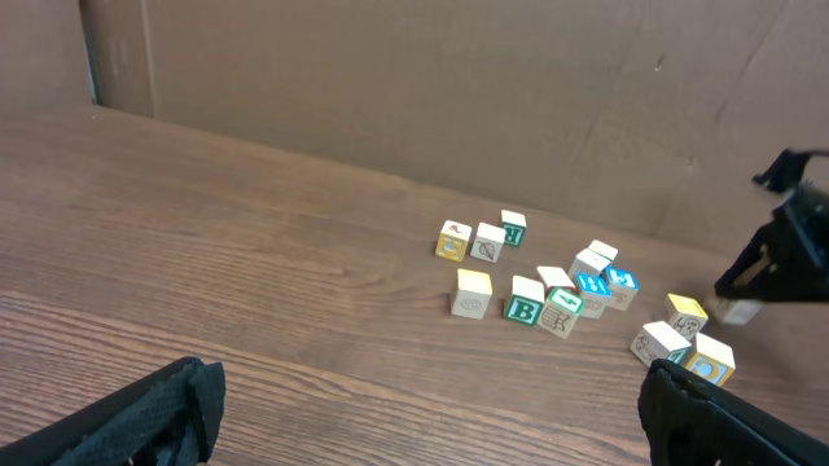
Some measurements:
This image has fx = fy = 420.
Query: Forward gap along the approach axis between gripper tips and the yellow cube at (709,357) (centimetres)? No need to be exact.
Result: 20 cm.
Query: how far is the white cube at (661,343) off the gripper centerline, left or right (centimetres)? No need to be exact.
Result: Right 21 cm.
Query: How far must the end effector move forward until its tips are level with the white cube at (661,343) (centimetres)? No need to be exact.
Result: 21 cm.
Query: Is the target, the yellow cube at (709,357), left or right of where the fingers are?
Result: Right.
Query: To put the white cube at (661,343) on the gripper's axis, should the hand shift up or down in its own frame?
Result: Down.
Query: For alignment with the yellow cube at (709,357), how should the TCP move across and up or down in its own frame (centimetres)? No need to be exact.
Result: Right 25 cm / down 18 cm.
